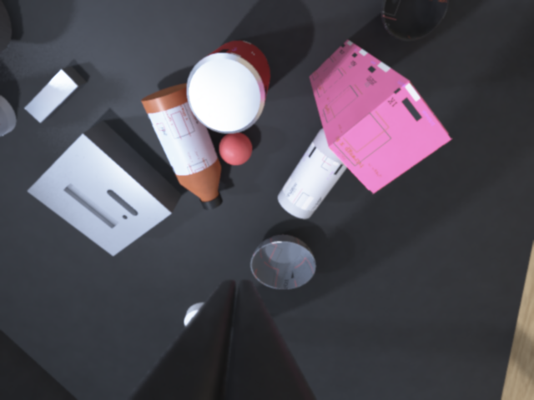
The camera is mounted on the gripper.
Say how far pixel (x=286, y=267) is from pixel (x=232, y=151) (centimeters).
24.0 cm
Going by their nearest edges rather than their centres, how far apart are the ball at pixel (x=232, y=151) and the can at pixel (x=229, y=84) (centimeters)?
3.1 cm
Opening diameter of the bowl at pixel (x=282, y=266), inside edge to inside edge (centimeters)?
9.8 cm
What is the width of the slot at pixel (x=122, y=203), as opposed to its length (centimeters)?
1.1 cm
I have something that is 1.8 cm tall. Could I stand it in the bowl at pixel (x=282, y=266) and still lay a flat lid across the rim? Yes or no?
yes
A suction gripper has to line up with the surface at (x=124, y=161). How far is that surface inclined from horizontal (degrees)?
90°
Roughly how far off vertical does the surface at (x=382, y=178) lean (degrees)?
90°
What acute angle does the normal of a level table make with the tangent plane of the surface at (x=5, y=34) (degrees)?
0°
